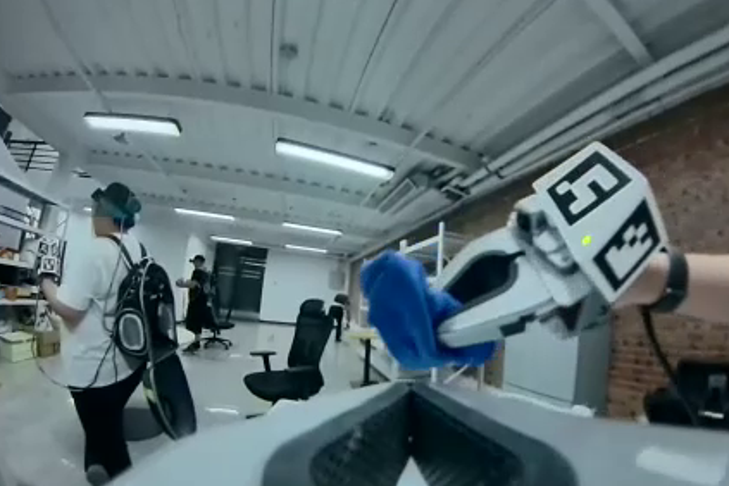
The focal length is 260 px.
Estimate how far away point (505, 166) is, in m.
2.207
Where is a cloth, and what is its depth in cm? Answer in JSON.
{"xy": [400, 309], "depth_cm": 18.1}
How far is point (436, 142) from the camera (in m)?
2.469
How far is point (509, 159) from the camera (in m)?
2.043
